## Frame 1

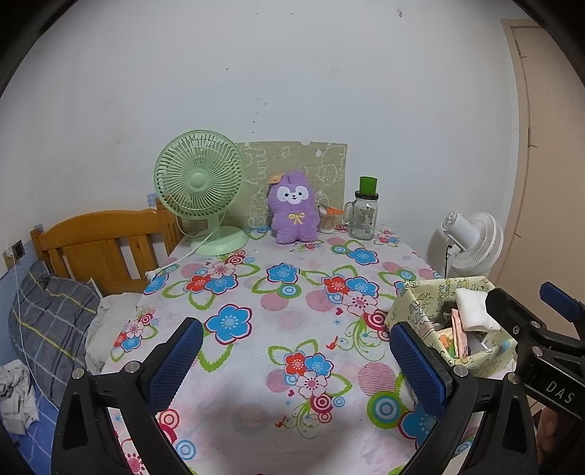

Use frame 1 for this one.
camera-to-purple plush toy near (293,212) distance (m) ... 0.614
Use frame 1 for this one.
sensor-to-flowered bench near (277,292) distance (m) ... 0.439
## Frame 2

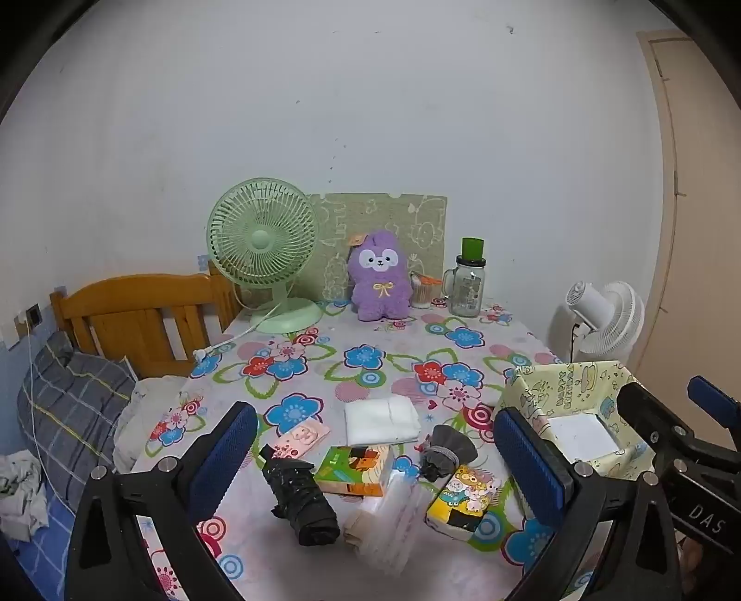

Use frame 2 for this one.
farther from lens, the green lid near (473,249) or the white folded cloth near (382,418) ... green lid
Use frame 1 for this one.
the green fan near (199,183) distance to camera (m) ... 0.438
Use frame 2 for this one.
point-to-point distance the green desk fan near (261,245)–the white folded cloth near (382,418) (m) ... 0.353
